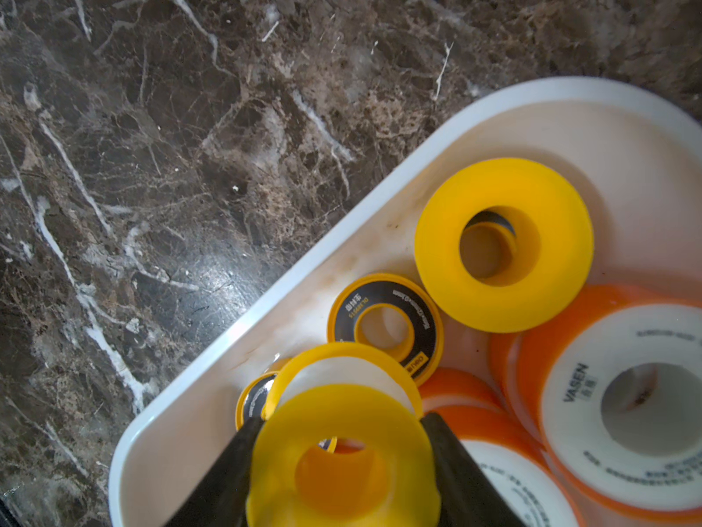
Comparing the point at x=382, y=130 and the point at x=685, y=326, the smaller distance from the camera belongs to the point at x=685, y=326.
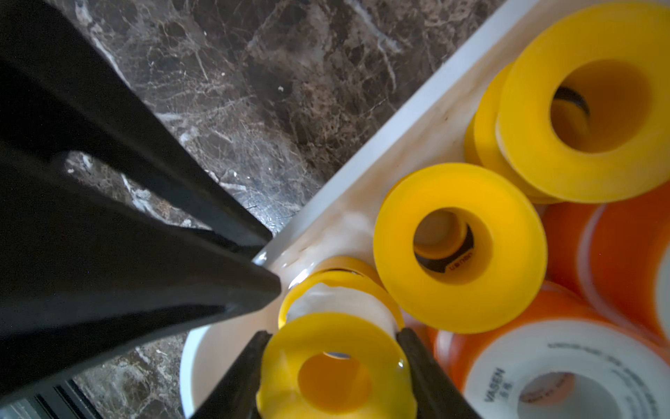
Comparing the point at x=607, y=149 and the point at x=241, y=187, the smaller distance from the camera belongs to the point at x=607, y=149.
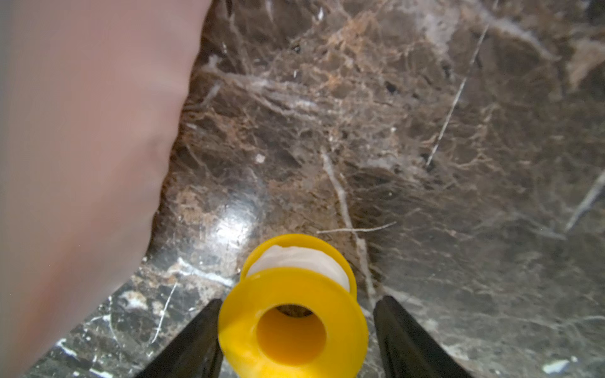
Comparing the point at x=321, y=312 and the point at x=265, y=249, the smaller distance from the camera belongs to the point at x=321, y=312.
